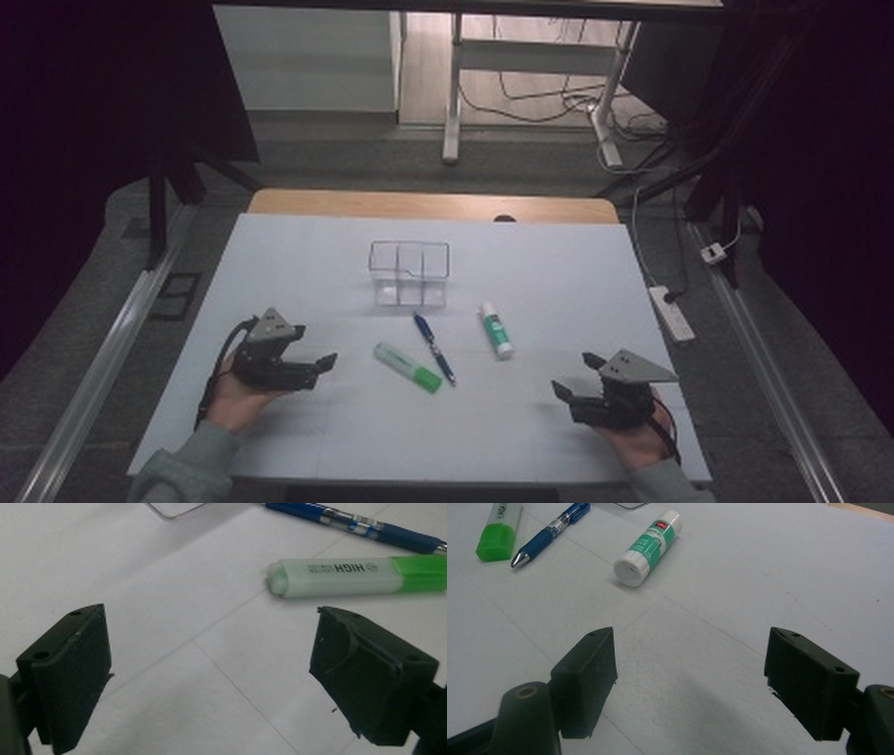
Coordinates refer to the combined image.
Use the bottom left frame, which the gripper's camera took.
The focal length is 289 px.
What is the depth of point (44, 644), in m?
0.08
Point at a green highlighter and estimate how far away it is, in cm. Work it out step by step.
Pixel: (364, 577)
Opposite edges: (362, 559), (363, 594)
Size in pixels = √((363 - 362)² + (594 - 559)²) = 35 px
True size ≈ 2.2 cm
Depth = focal length × true size / size in pixels = 289 × 2.2 / 35 = 18.2 cm
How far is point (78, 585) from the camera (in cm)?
17.7
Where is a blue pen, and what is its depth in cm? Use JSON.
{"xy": [354, 523], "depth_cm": 20.9}
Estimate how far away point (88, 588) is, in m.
0.18
